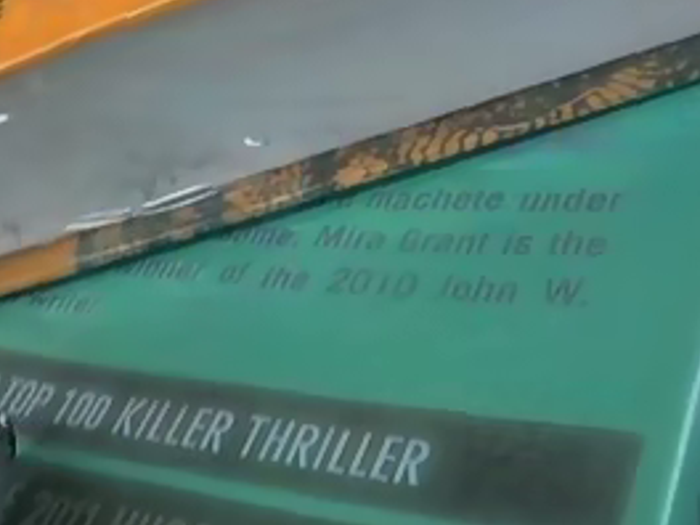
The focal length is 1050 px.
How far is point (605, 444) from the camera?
9.1cm

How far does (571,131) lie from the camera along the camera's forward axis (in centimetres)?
11.6

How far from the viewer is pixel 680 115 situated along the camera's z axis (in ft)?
0.365

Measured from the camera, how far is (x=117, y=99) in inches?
4.55

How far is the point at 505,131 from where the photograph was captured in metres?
0.116

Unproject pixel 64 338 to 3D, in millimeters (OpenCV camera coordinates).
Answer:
(-33, 9, 118)

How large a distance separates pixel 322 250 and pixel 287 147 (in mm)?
13

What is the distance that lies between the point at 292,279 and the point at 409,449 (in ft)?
0.086

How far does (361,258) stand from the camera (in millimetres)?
114

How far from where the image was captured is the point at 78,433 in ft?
0.364

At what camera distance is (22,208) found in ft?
0.410

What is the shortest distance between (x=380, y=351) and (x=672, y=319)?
28 mm

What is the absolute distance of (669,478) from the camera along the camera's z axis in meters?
0.087

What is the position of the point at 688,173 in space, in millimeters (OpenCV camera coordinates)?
(33, -8, 105)

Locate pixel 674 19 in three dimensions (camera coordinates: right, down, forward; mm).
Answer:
(34, -25, 112)

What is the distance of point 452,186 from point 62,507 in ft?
0.179

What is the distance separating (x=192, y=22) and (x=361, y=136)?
0.023 metres

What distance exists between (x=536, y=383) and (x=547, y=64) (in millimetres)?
37
